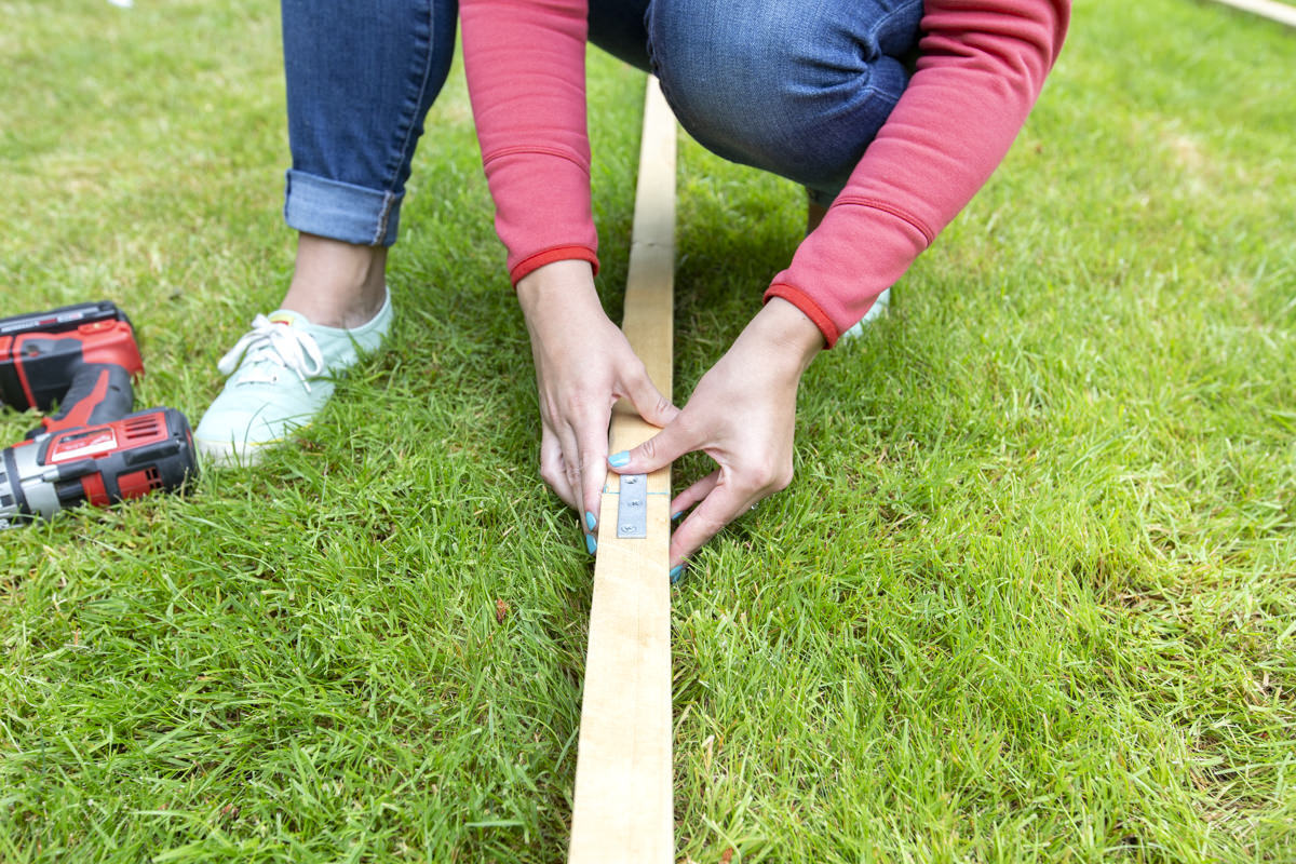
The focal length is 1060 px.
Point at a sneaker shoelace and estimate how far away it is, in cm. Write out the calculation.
Location: (272, 354)
Edge pixels: (220, 358), (322, 352)
Apparent span = sqrt((322 - 220)^2 + (358 - 352)^2) = 102 px
Physical span ≈ 8.5 cm
Distance from the camera = focal length * physical span / apparent span = 1060 * 8.5 / 102 = 88.3 cm
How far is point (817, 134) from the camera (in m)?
0.788
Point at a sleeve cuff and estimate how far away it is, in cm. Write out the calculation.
Location: (552, 258)
Edge pixels: (510, 271), (594, 253)
Apparent span = sqrt((594 - 510)^2 + (271 - 253)^2) = 86 px
Physical span ≈ 6.0 cm
Distance from the camera = focal length * physical span / apparent span = 1060 * 6.0 / 86 = 74.0 cm
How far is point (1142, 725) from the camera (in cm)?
66.3
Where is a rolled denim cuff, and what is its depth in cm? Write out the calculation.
Location: (341, 210)
Edge pixels: (284, 196), (396, 225)
Apparent span = sqrt((396 - 284)^2 + (225 - 196)^2) = 116 px
Physical span ≈ 9.7 cm
Distance from the camera = focal length * physical span / apparent span = 1060 * 9.7 / 116 = 88.6 cm
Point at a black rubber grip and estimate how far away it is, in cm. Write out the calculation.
Location: (105, 403)
Edge pixels: (50, 419), (130, 382)
Apparent span = sqrt((130 - 50)^2 + (419 - 382)^2) = 88 px
Physical span ≈ 7.5 cm
Distance from the camera = focal length * physical span / apparent span = 1060 * 7.5 / 88 = 90.3 cm
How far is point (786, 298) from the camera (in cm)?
67.7
